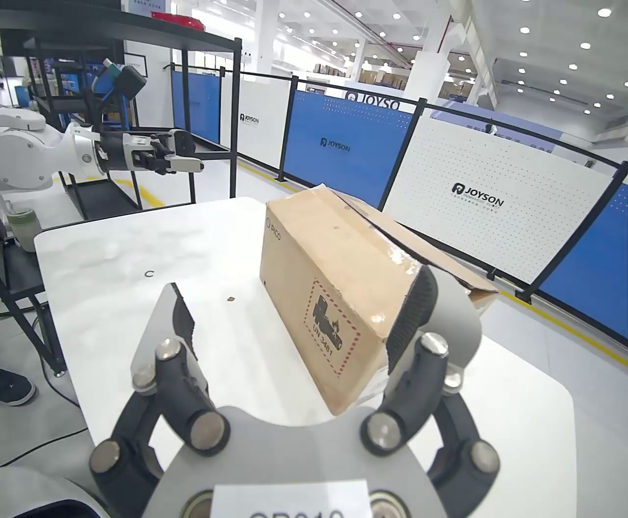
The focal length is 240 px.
### How much is the distance from the spot at (282, 104) to the spot at (121, 427), in cm? Digits only.
337.7

### How much is the distance from the spot at (546, 390) to the spot at (251, 219), in cm? Digits only.
76.1

### How much is the distance from the spot at (434, 213) to the spot at (246, 442), in cm? Digits only.
254.1

